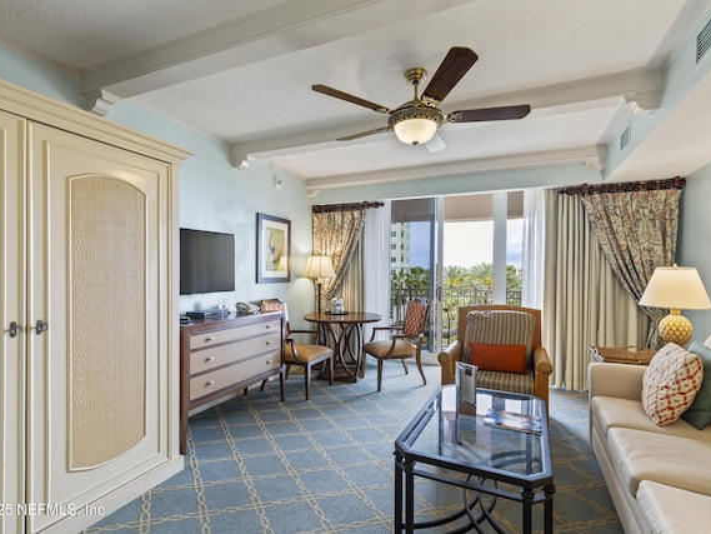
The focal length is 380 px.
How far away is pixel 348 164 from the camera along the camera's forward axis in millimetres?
4501

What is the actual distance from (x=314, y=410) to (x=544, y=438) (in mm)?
2135

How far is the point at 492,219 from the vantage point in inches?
183

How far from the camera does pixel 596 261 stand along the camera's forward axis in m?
3.85

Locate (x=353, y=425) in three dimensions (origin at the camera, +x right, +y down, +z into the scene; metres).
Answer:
(-0.02, 1.30, 3.16)

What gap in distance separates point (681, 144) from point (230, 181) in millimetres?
3692

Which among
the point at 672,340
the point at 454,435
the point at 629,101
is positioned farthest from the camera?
the point at 672,340

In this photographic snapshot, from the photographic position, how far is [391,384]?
4.27 m

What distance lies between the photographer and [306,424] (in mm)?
3175

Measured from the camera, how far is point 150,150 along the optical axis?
7.30 ft

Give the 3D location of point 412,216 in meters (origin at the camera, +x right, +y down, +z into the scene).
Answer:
(0.78, -0.67, 5.13)

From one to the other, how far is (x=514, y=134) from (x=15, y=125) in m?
3.35

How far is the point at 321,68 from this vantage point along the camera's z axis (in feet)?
7.68

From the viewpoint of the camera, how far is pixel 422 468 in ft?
8.00

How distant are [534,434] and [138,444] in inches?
84.6

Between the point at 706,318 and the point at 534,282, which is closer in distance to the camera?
the point at 706,318

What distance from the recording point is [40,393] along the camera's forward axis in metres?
1.75

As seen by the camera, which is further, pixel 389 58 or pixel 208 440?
pixel 208 440

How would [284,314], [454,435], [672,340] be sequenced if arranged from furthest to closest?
[284,314]
[672,340]
[454,435]

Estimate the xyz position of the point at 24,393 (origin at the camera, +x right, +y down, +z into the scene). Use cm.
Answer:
(-142, 54, 170)

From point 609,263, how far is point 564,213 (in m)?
0.66

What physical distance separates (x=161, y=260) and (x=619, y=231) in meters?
3.97

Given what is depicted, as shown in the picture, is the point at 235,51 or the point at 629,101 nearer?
the point at 235,51
